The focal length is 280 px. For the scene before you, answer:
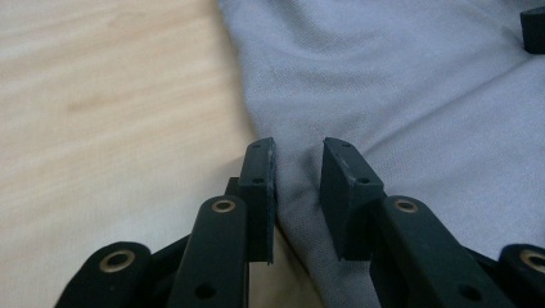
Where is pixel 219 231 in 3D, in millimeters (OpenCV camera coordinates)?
(-12, 17, 63)

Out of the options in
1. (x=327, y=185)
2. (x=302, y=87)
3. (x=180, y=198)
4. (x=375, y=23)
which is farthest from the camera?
(x=375, y=23)

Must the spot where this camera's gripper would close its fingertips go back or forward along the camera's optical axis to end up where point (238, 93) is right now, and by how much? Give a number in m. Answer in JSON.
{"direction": "forward", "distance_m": 0.019}

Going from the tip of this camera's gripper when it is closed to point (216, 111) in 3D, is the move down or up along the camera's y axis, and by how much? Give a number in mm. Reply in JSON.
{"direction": "up", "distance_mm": 28}

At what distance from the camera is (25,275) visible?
0.097 metres

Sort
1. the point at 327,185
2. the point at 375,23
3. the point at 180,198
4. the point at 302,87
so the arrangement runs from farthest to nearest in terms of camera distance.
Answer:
the point at 375,23
the point at 302,87
the point at 180,198
the point at 327,185

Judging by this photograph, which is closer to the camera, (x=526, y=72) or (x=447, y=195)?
(x=447, y=195)

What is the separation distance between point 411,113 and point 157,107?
0.118 metres

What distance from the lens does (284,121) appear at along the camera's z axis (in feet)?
0.385

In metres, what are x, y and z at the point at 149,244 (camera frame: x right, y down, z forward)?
(-0.045, 0.033, 0.103)

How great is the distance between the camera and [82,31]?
0.161 metres

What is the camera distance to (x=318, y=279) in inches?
3.27

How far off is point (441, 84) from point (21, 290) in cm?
19.2

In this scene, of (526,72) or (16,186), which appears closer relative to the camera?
(16,186)

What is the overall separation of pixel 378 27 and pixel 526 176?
106 mm

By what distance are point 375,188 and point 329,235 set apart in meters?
0.025

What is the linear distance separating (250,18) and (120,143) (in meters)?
0.099

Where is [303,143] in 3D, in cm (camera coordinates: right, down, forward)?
(1.2, -0.4, 11.1)

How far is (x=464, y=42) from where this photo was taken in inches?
6.21

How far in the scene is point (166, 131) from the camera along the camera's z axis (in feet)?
0.418

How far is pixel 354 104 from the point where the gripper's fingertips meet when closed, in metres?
0.043

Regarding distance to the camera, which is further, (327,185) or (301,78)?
(301,78)

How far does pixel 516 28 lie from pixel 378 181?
16.8 centimetres

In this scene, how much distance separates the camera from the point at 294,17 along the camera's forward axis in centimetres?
16.0

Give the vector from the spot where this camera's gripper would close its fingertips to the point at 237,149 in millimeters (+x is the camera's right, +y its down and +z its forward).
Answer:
(-25, -10, 10)

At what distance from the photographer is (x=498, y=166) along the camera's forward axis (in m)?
0.106

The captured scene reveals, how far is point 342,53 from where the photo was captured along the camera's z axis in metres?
0.148
